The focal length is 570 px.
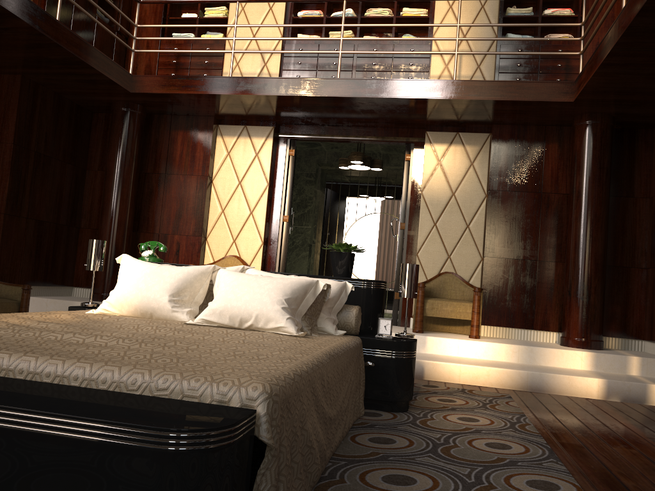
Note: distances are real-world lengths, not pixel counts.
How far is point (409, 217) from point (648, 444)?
3.16 m

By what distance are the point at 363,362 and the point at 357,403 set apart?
24 cm

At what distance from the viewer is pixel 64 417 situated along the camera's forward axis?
1.06 metres

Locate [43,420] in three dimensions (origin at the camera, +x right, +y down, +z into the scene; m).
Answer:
(-0.53, 0.33, 1.07)

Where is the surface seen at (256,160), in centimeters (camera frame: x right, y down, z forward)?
(-71, -85, 567)

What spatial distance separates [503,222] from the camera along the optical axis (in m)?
5.09

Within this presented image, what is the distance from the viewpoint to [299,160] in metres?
7.25

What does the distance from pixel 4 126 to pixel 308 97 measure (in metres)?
2.64

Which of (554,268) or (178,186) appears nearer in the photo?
(554,268)

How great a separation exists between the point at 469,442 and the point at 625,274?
3223 millimetres

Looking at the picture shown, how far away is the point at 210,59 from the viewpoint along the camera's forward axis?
5.92m

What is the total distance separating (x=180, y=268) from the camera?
8.68 feet

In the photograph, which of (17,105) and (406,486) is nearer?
(406,486)

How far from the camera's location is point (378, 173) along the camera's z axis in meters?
7.32

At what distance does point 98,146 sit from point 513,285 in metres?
4.36

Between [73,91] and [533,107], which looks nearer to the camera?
[533,107]

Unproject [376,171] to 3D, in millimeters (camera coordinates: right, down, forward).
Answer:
(623, -940, 7217)

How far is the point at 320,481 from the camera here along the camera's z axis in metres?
1.75

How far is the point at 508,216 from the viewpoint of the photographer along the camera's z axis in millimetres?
5084

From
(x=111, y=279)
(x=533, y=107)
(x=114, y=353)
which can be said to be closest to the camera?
(x=114, y=353)

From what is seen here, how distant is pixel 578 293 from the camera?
459cm

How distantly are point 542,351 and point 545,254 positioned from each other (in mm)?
1030

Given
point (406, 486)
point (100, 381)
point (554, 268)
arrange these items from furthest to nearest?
point (554, 268) > point (406, 486) > point (100, 381)
